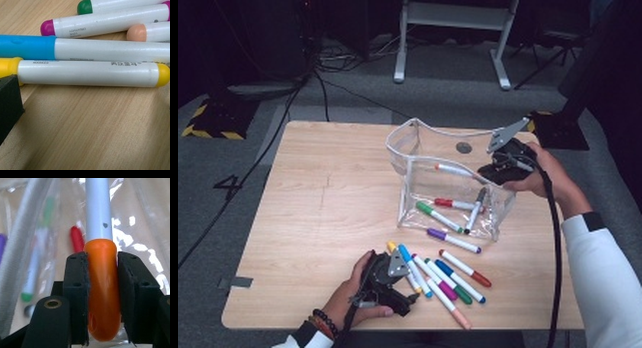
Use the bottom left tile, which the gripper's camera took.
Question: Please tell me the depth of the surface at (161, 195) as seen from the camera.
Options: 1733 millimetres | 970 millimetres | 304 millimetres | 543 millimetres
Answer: 304 millimetres

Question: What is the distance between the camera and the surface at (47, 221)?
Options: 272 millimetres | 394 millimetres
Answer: 272 millimetres

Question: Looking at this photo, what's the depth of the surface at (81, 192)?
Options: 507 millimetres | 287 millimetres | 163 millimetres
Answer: 287 millimetres

